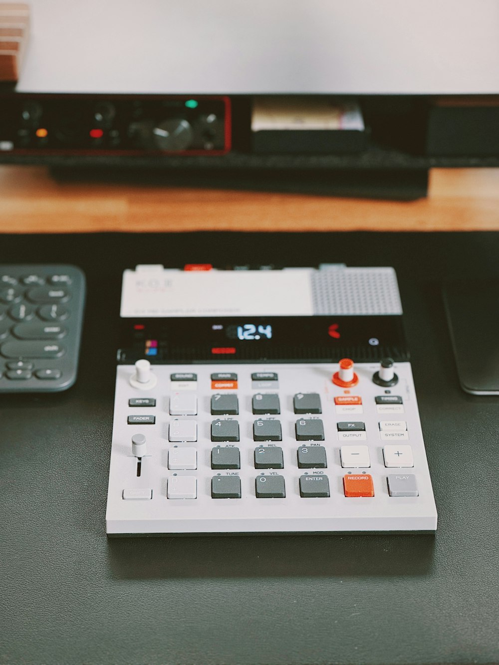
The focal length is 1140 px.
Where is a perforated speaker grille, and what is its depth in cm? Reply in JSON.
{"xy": [356, 291], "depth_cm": 79.3}
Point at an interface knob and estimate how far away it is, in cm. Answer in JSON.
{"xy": [173, 134], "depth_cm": 79.2}
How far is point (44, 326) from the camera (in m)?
0.770
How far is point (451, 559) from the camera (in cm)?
67.1
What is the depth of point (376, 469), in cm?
69.4
